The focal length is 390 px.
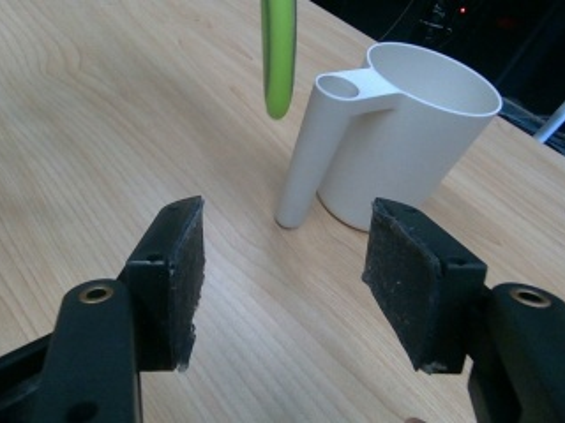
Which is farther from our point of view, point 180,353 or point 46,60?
point 46,60

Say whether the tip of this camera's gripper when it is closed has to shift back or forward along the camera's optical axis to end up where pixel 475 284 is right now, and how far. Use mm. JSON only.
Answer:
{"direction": "back", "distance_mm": 37}

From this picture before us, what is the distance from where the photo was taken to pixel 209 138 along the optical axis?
0.935ft

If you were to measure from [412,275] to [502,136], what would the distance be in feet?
1.25

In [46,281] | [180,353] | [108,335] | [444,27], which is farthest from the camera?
[444,27]

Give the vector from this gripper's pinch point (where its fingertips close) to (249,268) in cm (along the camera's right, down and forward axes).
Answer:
(-1.8, 2.6, 10.4)

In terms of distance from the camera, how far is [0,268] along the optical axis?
177 mm

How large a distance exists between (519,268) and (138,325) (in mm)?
278

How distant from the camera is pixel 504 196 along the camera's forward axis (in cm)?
33.0

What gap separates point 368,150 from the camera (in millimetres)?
215

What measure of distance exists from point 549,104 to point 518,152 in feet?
6.13

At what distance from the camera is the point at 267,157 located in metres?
0.29

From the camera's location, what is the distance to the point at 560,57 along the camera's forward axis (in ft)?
5.91

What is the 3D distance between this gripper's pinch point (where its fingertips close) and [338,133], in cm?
8.9

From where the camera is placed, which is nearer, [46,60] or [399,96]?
[399,96]

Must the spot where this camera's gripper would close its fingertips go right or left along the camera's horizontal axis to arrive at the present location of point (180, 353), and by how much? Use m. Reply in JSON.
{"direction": "left", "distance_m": 0.020}

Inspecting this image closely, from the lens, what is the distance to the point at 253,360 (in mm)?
183

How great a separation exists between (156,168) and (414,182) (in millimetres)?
161

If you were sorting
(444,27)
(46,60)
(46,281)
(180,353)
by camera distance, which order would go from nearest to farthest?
(180,353)
(46,281)
(46,60)
(444,27)

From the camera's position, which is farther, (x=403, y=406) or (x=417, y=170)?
(x=417, y=170)

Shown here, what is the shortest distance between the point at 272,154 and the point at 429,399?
7.28 inches

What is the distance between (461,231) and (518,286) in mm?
229

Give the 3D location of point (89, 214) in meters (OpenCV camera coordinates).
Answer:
(-0.112, 0.001, 0.212)

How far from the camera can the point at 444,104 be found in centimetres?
24.8

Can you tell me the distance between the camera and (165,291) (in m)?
0.07

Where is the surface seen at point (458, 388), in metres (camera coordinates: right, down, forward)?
(0.088, 0.090, 0.202)

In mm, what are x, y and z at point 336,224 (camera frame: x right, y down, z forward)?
(35, 9, 258)
